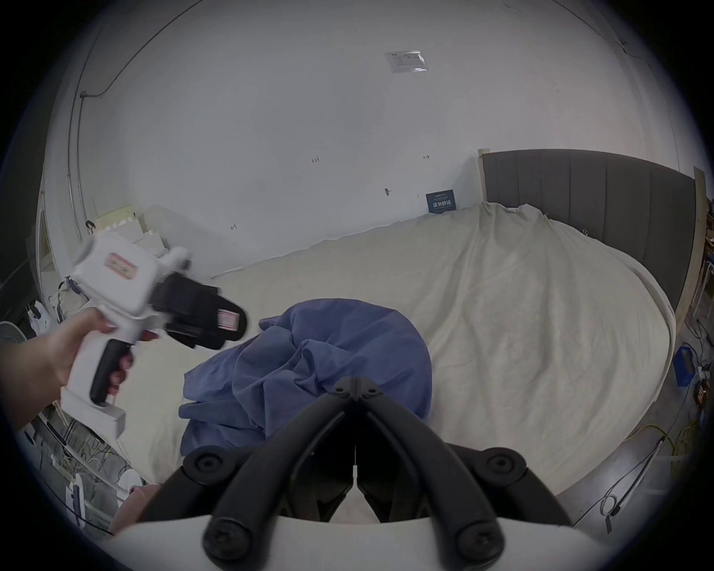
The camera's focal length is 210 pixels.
the surface at (259, 322)–the surface at (348, 157) distance (mm)	972
closer to camera (the surface at (457, 151) vs the surface at (511, 397))	surface at (511, 397)
Euclidean distance the surface at (457, 151) to the surface at (194, 242) (mm)	1832
the surface at (194, 242) distance from viewpoint (mm)	1211
greater camera distance (the surface at (370, 245), the surface at (259, 322))	surface at (370, 245)
direct distance the surface at (511, 397)–the surface at (222, 416) (mm)	444
which farther the surface at (222, 416) vs the surface at (348, 157)	surface at (348, 157)
